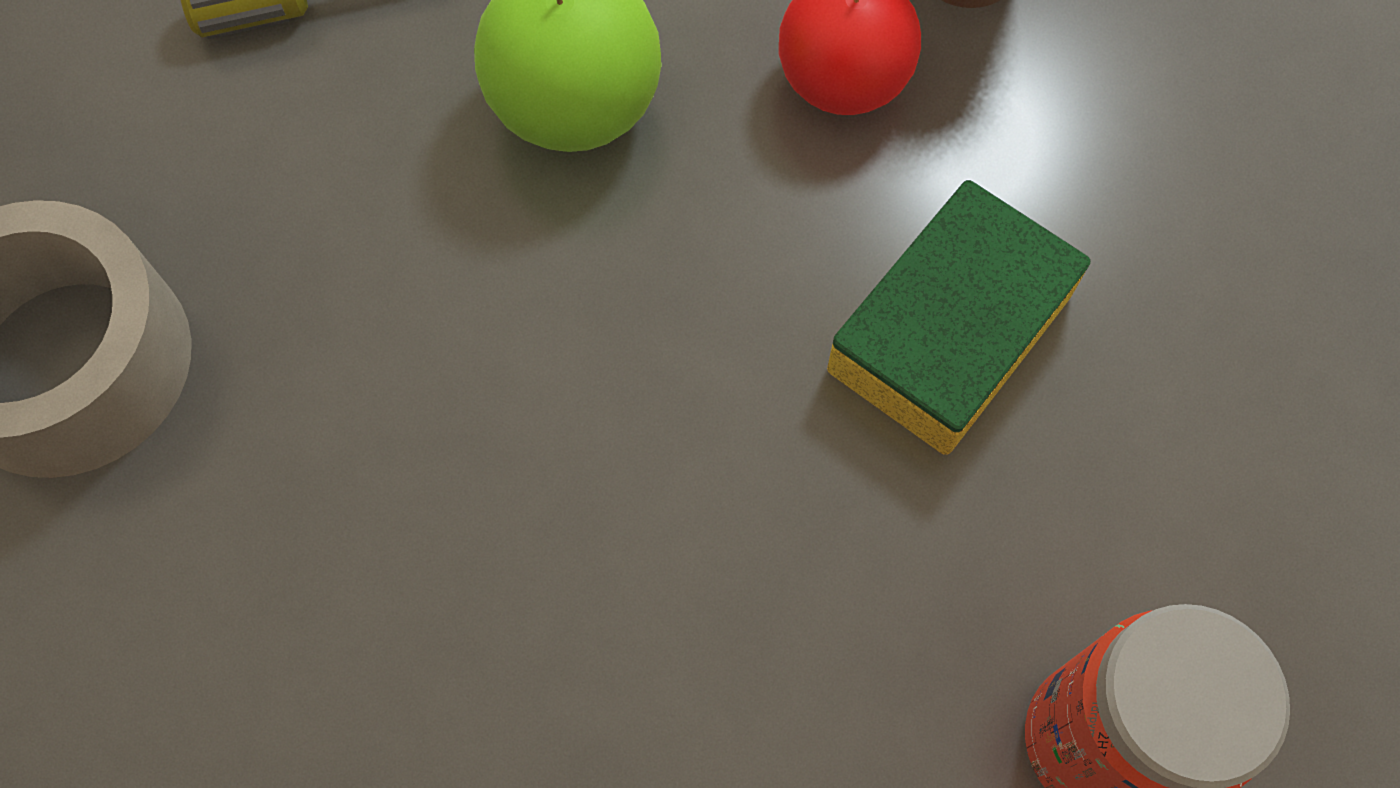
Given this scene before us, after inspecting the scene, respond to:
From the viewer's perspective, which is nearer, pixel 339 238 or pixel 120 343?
pixel 120 343

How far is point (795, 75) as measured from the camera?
59.6cm

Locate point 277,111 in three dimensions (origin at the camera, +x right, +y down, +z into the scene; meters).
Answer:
(-0.198, -0.133, 0.628)

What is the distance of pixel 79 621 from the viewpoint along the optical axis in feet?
1.763

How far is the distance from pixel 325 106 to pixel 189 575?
0.747 ft

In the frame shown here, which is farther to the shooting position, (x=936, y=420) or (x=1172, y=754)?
(x=936, y=420)

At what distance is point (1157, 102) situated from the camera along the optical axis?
0.629m

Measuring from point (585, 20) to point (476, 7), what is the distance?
0.116 meters

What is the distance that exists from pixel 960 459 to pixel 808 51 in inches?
7.43

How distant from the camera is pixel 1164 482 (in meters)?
0.558

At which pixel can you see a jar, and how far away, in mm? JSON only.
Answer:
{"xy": [1161, 706], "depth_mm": 415}

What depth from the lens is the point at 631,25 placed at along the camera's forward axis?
22.32 inches

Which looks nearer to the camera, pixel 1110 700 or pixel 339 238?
pixel 1110 700

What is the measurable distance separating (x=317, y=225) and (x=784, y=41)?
22.6 cm

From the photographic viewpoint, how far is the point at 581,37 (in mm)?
555

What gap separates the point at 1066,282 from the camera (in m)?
0.556

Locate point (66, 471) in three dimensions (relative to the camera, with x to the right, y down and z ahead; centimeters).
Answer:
(-26.3, 3.2, 55.6)

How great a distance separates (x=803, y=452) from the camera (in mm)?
564
